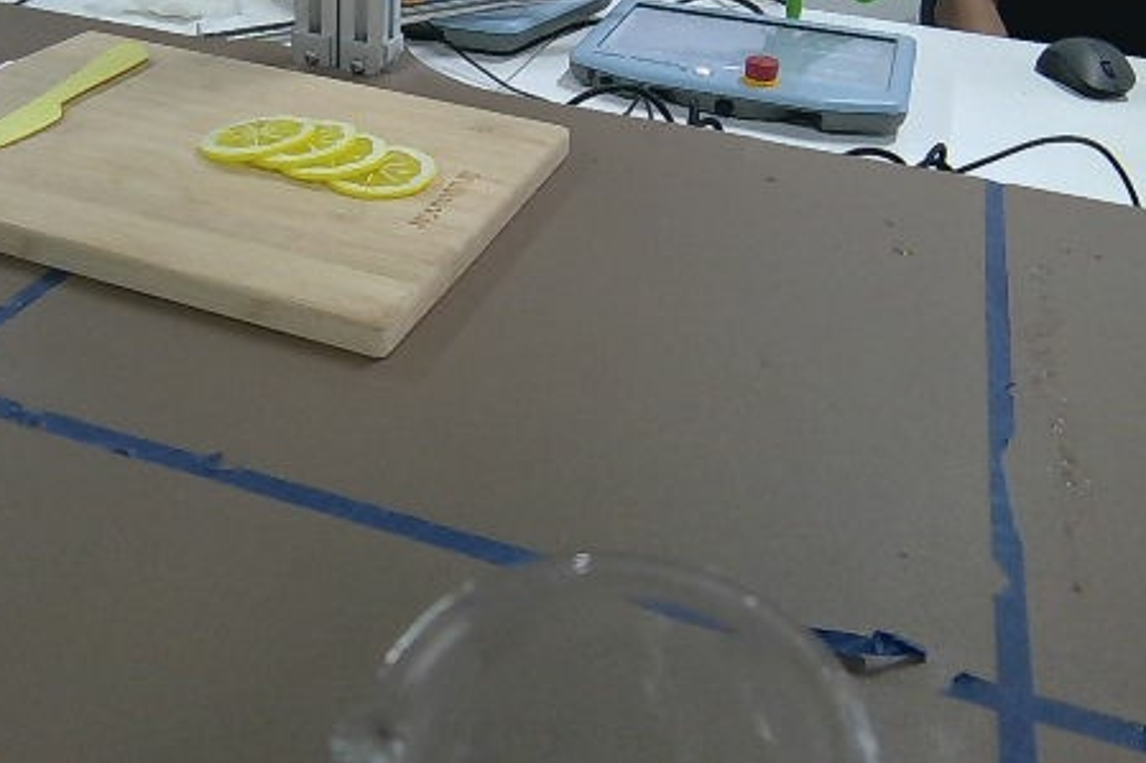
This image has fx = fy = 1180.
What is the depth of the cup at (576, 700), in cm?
33.7
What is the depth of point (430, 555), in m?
0.382
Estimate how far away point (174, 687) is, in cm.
32.9
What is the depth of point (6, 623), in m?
0.345
